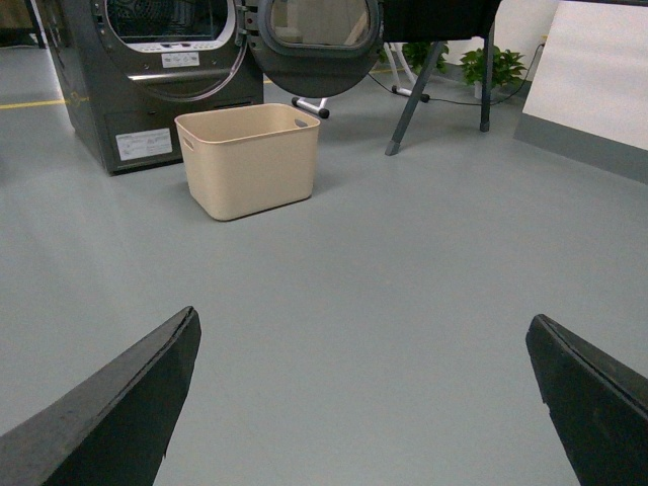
Q: Of the spot at (101, 46) and the spot at (565, 358), which lies nearer to the camera?
A) the spot at (101, 46)
B) the spot at (565, 358)
A: B
Q: Which one is deeper in the image, the spot at (69, 427) or the spot at (169, 383)?
A) the spot at (169, 383)
B) the spot at (69, 427)
A: A
Q: how far is the spot at (101, 46) from the spot at (565, 358) in real life
A) 6.79 m
B) 1.43 m
C) 3.12 m
D) 14.79 m
A: B
Q: Guess how far the spot at (104, 138) is from the lens.
A) 5.83 m
B) 2.12 m
C) 1.28 m
D) 3.51 m
A: C
